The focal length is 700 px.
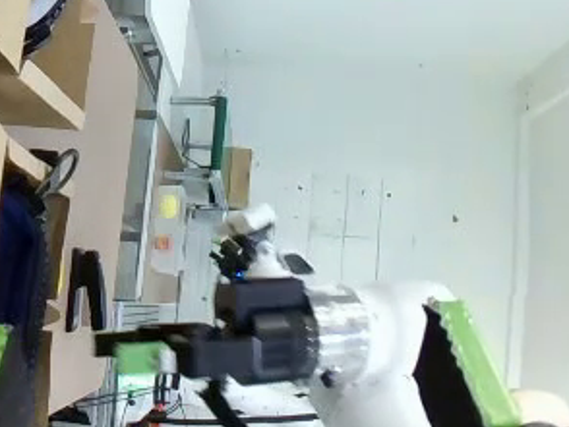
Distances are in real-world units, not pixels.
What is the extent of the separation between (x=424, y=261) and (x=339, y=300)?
3.439 metres

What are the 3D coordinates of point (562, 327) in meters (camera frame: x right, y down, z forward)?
(1.491, 0.622, 3.542)

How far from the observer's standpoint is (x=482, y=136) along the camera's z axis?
4069 millimetres

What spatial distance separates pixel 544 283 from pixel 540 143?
0.809 meters

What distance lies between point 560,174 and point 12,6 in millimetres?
3716

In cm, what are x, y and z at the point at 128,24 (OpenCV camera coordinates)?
(-36.4, -44.8, 158.8)

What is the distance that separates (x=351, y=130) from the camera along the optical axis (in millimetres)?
4013

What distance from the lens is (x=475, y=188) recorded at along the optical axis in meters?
4.032

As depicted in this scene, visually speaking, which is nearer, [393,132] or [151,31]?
[151,31]

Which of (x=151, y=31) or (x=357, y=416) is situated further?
(x=151, y=31)

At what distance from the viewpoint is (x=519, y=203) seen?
4041 mm

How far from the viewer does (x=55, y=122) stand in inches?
23.80

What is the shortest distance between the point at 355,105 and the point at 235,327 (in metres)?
3.572

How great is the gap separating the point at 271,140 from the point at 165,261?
1.697m

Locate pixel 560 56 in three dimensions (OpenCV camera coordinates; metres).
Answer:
(1.608, -0.863, 3.777)

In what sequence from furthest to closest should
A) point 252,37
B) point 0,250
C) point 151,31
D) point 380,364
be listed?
point 252,37, point 151,31, point 380,364, point 0,250

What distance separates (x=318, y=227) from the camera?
3936 millimetres

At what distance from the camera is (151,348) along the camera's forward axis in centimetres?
52.0

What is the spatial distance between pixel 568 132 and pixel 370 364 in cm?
345.2

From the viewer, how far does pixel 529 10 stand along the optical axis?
340.6 cm

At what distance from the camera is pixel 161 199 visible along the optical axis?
91.90 inches

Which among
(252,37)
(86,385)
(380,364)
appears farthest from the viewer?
(252,37)

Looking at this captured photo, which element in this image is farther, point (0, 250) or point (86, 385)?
point (86, 385)
